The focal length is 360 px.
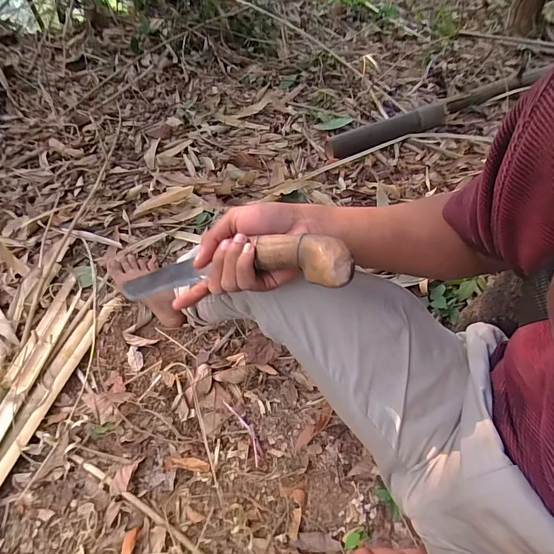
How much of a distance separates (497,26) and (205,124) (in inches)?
63.85

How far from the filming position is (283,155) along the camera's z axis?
3.757ft

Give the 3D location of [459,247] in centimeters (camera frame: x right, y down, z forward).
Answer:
(20.2, -3.3, 39.9)

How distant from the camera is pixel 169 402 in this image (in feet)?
2.148

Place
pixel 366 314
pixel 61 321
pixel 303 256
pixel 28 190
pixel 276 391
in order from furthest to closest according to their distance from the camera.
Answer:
pixel 28 190 > pixel 61 321 > pixel 276 391 > pixel 366 314 > pixel 303 256

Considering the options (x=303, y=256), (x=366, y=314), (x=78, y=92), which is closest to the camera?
(x=303, y=256)

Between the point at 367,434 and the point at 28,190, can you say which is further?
the point at 28,190

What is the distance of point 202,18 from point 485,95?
119.3 cm

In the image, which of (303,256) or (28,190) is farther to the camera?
(28,190)

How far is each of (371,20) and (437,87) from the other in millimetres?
672

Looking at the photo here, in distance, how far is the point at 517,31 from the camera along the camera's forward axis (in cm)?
171.1

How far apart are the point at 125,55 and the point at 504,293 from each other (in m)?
1.812

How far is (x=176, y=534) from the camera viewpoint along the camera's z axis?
51.7 cm

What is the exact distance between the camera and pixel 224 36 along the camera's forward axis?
154.8 centimetres

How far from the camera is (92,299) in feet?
2.595

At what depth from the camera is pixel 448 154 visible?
1156mm

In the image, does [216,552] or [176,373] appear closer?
[216,552]

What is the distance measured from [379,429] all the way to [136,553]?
0.386 m

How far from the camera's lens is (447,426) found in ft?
1.359

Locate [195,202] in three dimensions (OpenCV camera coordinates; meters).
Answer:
(-0.227, -0.209, 1.009)

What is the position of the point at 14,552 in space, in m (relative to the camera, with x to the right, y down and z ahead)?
(-0.365, 0.383, 0.501)

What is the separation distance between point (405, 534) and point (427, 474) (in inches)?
6.84

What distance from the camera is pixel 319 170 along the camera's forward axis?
3.501 ft
